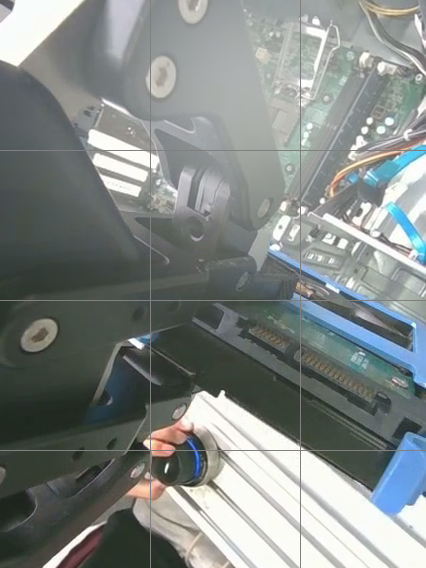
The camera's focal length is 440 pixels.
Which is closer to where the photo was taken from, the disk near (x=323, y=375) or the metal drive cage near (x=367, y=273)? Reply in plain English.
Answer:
That would be the disk.
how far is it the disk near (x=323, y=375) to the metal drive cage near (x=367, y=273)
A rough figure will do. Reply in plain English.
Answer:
approx 18cm
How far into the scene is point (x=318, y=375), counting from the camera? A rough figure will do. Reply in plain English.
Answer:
The depth is 11cm.
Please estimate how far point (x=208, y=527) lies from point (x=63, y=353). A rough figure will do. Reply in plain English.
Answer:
Best guess: 52cm.
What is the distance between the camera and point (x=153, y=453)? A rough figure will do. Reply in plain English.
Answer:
The camera is 47cm from point (x=153, y=453).
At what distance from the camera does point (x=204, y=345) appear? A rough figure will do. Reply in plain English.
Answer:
I'd estimate 12cm.
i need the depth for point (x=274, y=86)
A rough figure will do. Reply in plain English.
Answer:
It's roughly 45cm from the lens.
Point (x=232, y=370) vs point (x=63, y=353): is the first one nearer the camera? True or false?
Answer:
false
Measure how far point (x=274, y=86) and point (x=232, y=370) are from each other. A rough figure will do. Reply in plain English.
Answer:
approx 41cm
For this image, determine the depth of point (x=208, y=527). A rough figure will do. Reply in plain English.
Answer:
51cm from the camera.
